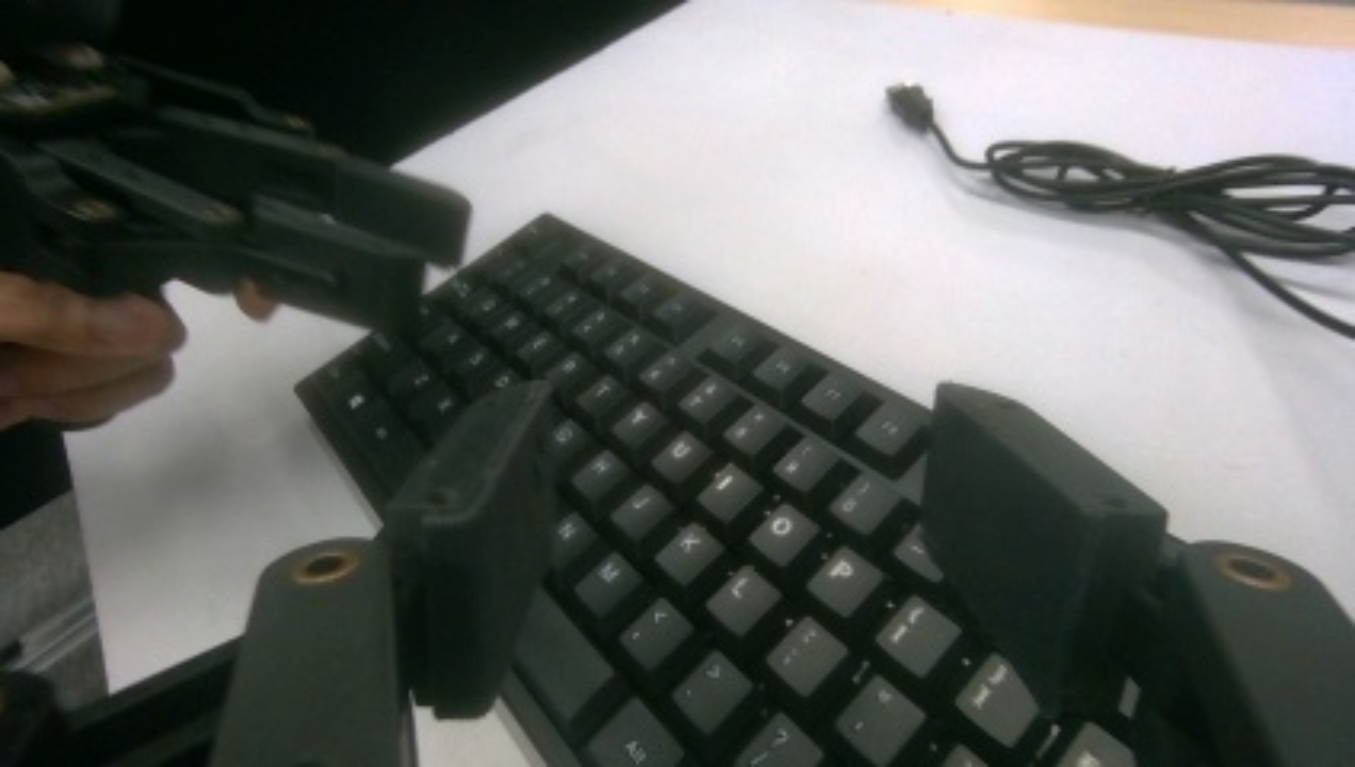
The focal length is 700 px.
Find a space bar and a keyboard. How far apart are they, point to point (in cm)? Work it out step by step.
Space bar: pixel (567, 672), depth ≈ 15.9 cm
Keyboard: pixel (749, 634), depth ≈ 15.4 cm
Gap across the image ≈ 4.3 cm
Depth gap = 15.9 - 15.4 = 0.5 cm
Straight-line distance = √(gap across the image² + depth gap²) = √(4.3² + 0.5²) = 4.3 cm
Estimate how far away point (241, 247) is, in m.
0.164
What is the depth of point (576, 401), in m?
0.216
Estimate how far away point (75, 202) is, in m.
0.151
